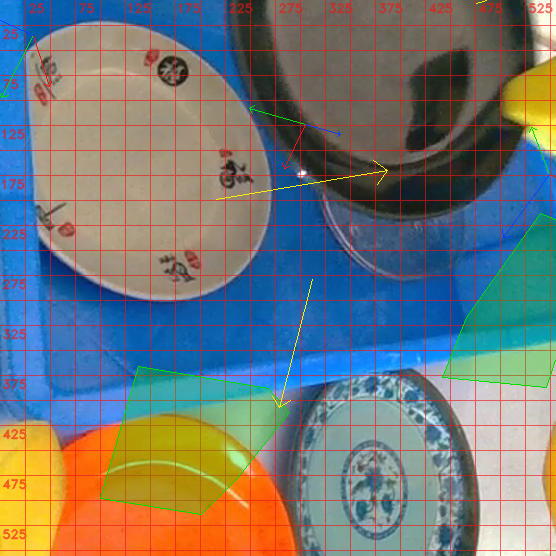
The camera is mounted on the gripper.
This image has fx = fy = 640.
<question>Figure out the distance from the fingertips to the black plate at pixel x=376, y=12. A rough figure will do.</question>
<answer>Roughly 0.21 m</answer>
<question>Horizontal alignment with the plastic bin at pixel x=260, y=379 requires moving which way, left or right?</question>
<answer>Left</answer>
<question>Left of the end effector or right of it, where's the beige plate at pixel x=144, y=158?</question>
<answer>Left</answer>
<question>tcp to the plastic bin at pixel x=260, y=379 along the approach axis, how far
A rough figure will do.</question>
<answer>Roughly 0.12 m</answer>
